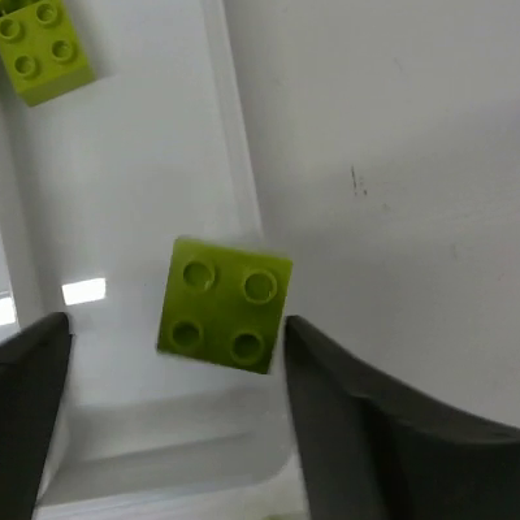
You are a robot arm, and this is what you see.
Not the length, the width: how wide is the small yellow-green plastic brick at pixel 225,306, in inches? About 1.2 in
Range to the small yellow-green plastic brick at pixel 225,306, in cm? About 13.2 cm
